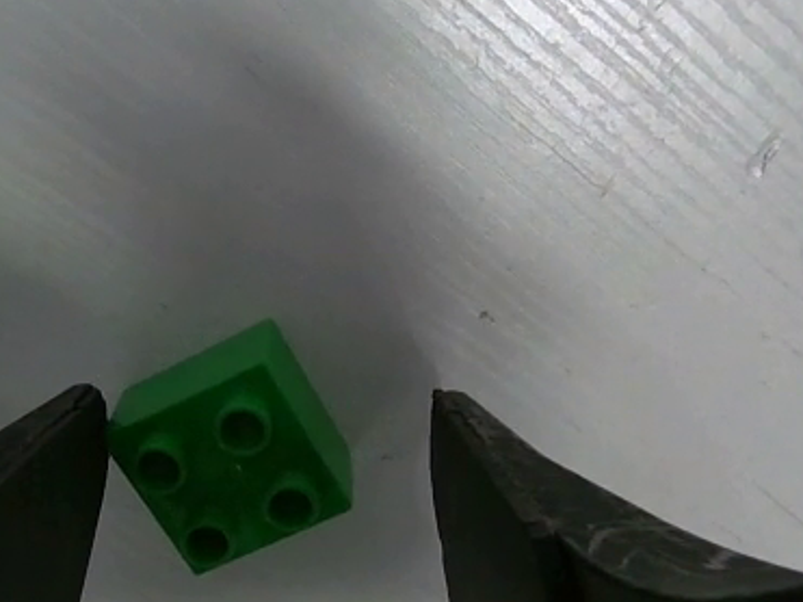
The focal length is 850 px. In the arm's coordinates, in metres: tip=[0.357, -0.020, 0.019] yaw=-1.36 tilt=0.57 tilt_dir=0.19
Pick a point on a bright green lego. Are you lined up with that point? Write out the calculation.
Bright green lego: at (228, 445)
Where the gripper would land: (265, 408)
Error right in the picture ≈ -0.004 m
Error up in the picture ≈ 0.003 m
Picture right, in the arm's axes = (cos(yaw), sin(yaw)) = (cos(-1.36), sin(-1.36)) = (0.209, -0.978)
Picture up, in the arm's axes = (-sin(yaw), cos(yaw)) = (0.978, 0.209)
Move = error right × picture right + error up × picture up = -0.004 × (0.209, -0.978) + 0.003 × (0.978, 0.209) = (0.002, 0.005) m
Goal = tip + move = (0.357, -0.020) + (0.002, 0.005) = (0.359, -0.015) m
Length of the move = √(0.002² + 0.005²) = 0.005 m
Lined up (within 0.02 m)? 0.005 < 0.02, so yes
